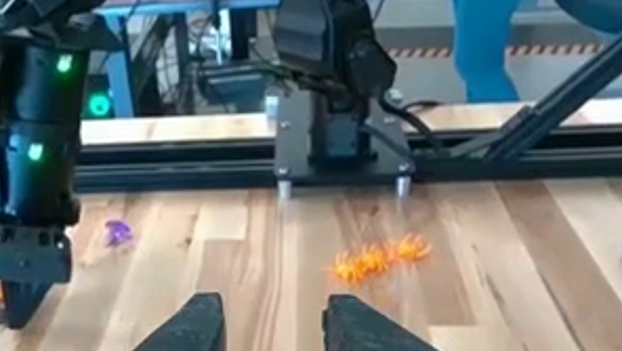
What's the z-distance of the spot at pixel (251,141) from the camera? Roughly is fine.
Close to 70 cm.
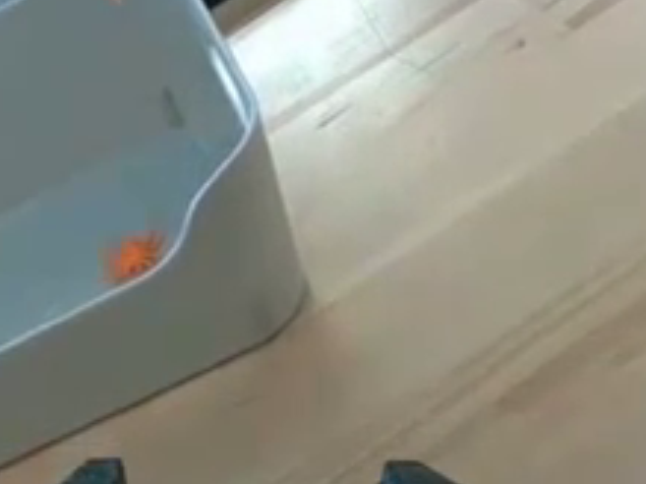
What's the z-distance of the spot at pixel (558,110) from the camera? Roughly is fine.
Close to 35 cm.
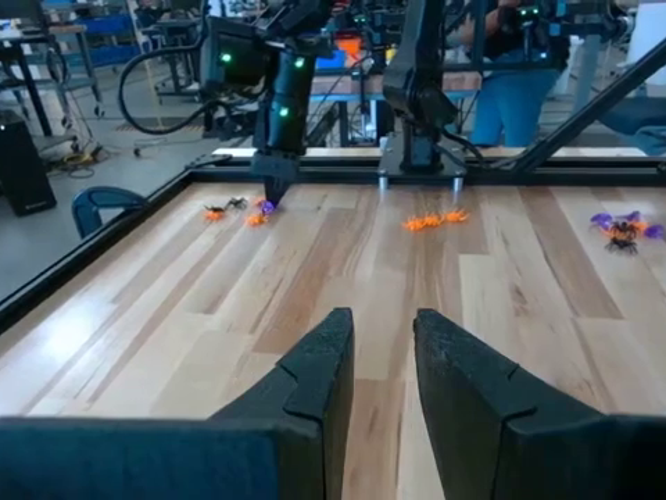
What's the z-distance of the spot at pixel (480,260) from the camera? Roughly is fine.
Close to 47 cm.
